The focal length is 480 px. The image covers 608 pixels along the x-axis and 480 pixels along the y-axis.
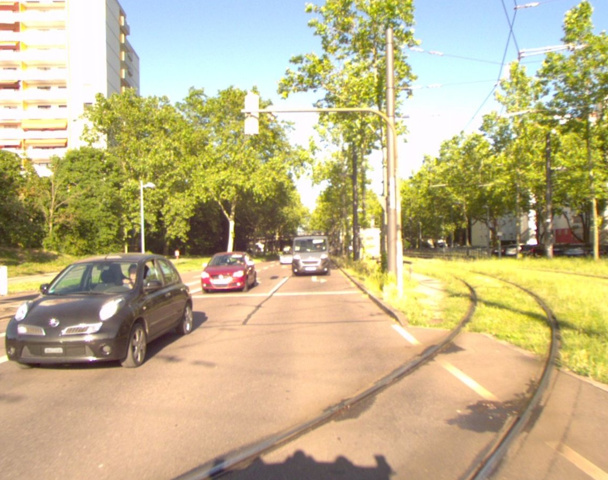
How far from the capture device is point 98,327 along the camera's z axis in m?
5.94

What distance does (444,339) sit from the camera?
7824 mm

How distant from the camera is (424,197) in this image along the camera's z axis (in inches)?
2847

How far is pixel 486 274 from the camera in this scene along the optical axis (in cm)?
1919

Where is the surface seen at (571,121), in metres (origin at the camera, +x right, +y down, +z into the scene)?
(15.13, -6.72, 28.78)

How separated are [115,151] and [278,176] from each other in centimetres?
1956

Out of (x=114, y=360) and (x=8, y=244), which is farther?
(x=8, y=244)

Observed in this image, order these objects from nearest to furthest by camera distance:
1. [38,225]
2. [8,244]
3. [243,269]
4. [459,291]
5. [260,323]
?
1. [260,323]
2. [459,291]
3. [243,269]
4. [8,244]
5. [38,225]

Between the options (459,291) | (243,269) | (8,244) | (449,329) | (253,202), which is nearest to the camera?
(449,329)

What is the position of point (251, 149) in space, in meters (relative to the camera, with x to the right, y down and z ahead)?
(-5.55, -9.05, 49.03)

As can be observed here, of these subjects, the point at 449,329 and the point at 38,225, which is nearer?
the point at 449,329

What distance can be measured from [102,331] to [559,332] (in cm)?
703

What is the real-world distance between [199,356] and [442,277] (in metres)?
14.1

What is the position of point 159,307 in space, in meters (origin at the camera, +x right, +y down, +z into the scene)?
(-2.18, 1.01, 7.07)

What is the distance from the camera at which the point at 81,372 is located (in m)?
5.61

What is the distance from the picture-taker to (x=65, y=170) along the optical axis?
45.5 meters

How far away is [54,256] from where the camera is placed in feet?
117

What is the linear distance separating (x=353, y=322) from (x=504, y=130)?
3128cm

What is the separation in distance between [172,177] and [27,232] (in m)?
18.4

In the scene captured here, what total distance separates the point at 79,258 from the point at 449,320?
116ft

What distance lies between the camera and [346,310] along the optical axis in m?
11.3

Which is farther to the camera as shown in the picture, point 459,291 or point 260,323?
point 459,291

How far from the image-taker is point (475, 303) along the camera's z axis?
11.6 metres
